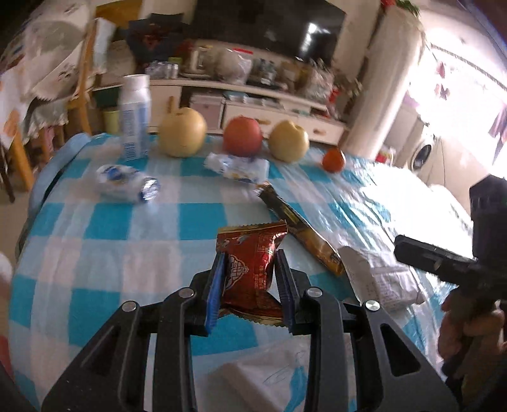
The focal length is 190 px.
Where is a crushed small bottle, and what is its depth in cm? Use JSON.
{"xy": [127, 184], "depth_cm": 19.8}
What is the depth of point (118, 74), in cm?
84.6
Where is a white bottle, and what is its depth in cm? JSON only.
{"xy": [135, 117], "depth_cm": 22.2}
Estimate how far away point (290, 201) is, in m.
0.277
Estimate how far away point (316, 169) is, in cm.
37.6
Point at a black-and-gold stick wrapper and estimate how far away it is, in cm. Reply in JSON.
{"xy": [301, 228], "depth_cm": 22.4}
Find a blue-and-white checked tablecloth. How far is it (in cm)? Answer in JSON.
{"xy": [127, 222], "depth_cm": 18.3}
